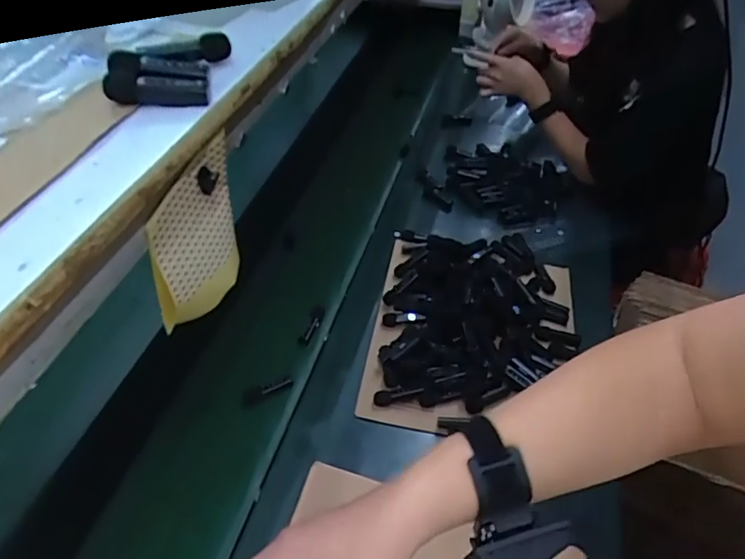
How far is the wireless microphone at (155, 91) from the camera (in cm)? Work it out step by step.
Opposite edges: (102, 87), (208, 91)
Actual span across the line of sight ≈ 6.7 cm
Apparent span = √((208 − 102)² + (91 − 87)²) = 106 px
Focal length ≈ 550 px
Depth = focal length × actual span ÷ apparent span = 550 × 6.7 ÷ 106 = 34.8 cm
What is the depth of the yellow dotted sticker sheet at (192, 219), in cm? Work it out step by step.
Opposite edges: (223, 130), (167, 333)
Actual span across the line of sight ≈ 14.8 cm
Apparent span = √((223 − 167)² + (333 − 130)²) = 211 px
Depth = focal length × actual span ÷ apparent span = 550 × 14.8 ÷ 211 = 38.6 cm
